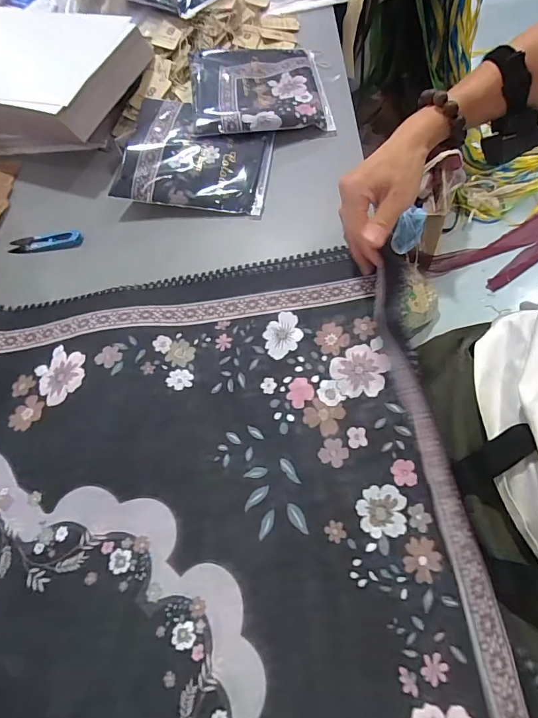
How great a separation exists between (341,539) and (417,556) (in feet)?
0.208

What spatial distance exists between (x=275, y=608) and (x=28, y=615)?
0.638ft

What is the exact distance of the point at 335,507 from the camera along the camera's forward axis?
390mm

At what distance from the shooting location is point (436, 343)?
0.588m

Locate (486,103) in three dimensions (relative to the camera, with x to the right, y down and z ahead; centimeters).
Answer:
(21.3, -25.0, 34.1)

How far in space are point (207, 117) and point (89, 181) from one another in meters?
0.201

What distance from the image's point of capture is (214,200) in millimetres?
516

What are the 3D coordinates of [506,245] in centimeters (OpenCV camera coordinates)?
(73.1, -35.4, 114.1)

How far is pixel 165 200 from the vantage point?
520 mm

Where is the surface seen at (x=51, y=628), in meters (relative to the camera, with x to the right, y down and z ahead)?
(-0.164, 0.200, 0.381)

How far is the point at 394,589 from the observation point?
36.4 cm

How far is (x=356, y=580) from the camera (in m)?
0.371

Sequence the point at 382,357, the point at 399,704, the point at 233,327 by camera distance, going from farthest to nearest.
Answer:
the point at 233,327 → the point at 382,357 → the point at 399,704

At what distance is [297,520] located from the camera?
391mm

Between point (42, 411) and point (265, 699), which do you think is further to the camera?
point (42, 411)

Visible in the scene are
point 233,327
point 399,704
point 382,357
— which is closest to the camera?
point 399,704

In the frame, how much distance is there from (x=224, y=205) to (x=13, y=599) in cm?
43.3

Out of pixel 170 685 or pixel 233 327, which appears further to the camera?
pixel 233 327

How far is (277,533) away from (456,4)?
47.60 inches

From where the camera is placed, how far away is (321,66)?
578 mm

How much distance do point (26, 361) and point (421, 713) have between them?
0.482m

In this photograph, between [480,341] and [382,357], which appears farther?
[480,341]

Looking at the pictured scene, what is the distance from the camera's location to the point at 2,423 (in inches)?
18.24
